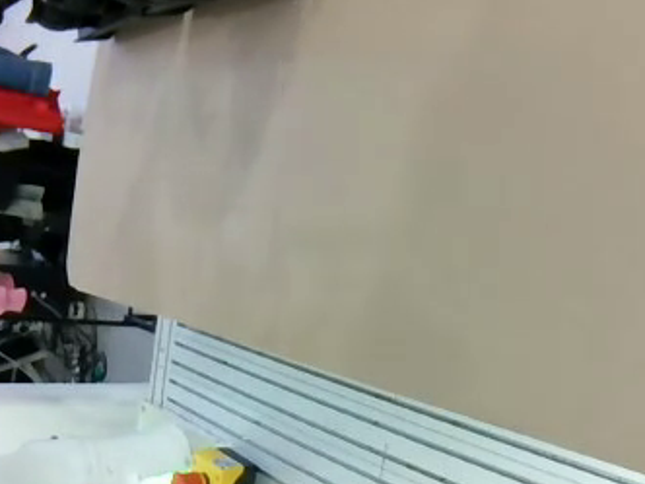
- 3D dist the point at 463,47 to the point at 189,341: 659 millimetres.
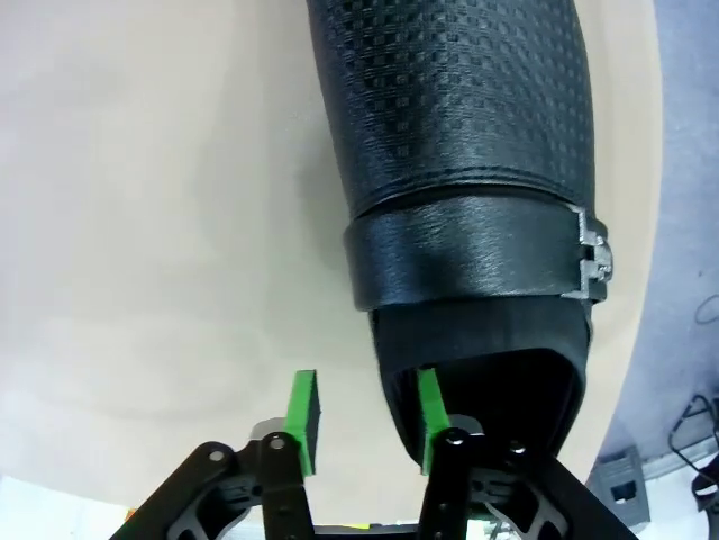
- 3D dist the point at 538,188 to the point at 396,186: 38 millimetres.
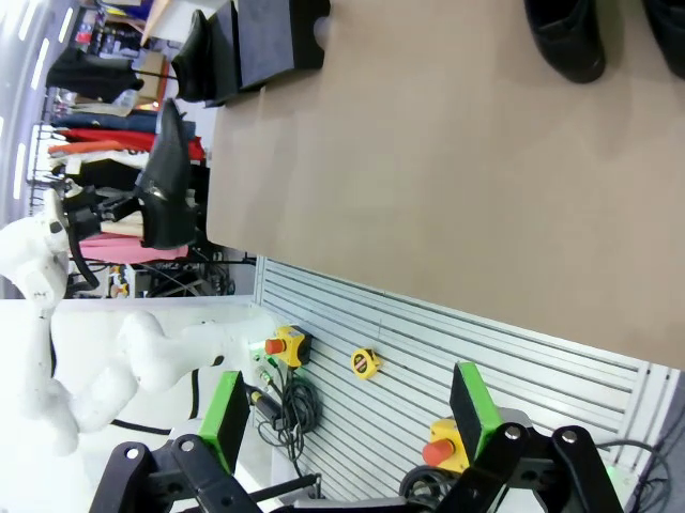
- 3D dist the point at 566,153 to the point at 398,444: 605 millimetres.
